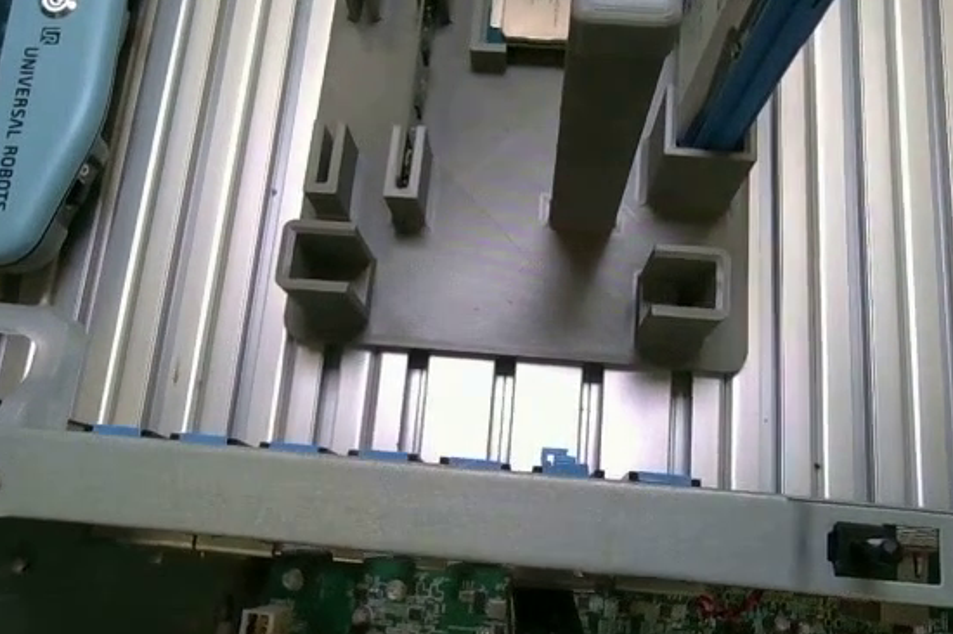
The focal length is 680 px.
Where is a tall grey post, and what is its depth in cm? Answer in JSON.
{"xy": [622, 23], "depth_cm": 17.7}
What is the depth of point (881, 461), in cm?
29.4
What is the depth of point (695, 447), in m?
0.297
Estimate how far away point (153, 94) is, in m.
0.343
